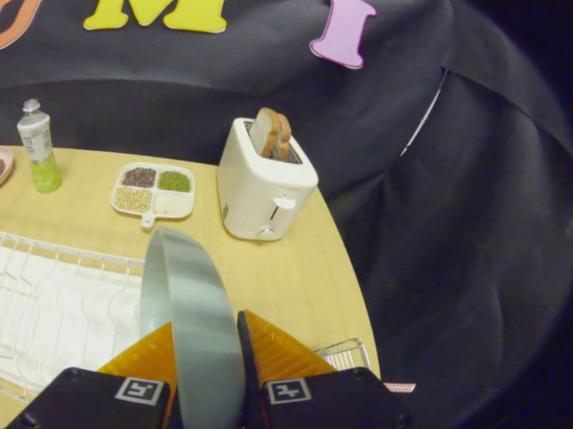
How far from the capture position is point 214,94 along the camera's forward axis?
53.3cm

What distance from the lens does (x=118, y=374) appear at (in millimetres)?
56

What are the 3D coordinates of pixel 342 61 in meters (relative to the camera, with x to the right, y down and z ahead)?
(0.187, -0.465, 0.532)

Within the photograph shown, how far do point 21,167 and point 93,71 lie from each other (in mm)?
331

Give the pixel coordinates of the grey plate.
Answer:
(192, 320)

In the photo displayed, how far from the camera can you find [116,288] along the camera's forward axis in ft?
0.893

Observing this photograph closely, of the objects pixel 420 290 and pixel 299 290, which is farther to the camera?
pixel 420 290

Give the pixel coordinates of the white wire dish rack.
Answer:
(13, 305)

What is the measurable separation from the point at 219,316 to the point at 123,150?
2.212ft

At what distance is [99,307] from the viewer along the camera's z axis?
0.239m

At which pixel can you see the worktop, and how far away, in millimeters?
(289, 274), 440 millimeters

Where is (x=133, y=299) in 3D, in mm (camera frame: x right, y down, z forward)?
(-203, 138, 275)

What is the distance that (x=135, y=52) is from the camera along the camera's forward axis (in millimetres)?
374

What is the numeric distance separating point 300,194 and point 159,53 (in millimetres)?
495

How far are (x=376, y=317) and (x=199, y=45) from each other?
1.112 metres

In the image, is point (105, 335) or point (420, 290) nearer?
point (105, 335)

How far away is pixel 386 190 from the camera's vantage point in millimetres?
894

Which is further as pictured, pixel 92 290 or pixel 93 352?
pixel 92 290

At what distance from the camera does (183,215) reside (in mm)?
430

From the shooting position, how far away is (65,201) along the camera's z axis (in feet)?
1.091
